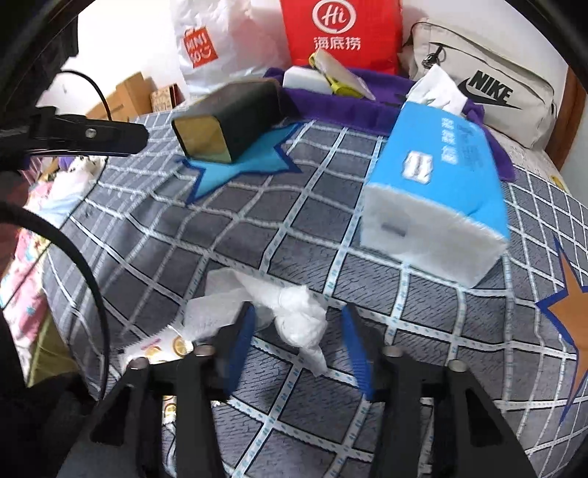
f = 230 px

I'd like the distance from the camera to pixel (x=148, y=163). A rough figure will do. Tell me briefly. The depth is 26cm.
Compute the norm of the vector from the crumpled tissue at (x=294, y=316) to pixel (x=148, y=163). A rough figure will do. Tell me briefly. Around 31cm.
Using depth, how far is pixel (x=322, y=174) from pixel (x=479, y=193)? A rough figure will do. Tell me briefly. About 13cm apart.
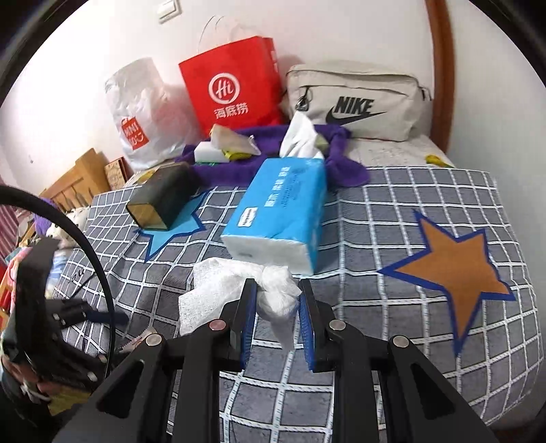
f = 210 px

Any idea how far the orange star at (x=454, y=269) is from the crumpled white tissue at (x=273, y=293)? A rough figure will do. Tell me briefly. My estimate is 21cm.
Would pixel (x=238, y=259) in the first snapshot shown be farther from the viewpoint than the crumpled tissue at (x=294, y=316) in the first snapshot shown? yes
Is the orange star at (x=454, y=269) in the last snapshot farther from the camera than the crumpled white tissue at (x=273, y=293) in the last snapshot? yes
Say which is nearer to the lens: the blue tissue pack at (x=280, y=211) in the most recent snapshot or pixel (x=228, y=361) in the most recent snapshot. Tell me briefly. Pretty sure it's pixel (x=228, y=361) in the most recent snapshot.
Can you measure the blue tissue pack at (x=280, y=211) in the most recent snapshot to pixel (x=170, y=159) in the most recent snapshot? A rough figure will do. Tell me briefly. About 51cm apart.
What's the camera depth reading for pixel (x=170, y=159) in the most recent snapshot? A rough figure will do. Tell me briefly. The camera is 55cm from pixel (x=170, y=159) in the most recent snapshot.
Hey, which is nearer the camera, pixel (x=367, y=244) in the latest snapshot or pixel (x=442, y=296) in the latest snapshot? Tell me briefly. Pixel (x=442, y=296) in the latest snapshot is nearer the lens.
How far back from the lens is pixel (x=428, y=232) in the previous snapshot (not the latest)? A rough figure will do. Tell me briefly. I'd estimate 11cm.
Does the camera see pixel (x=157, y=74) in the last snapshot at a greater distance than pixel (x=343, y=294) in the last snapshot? yes
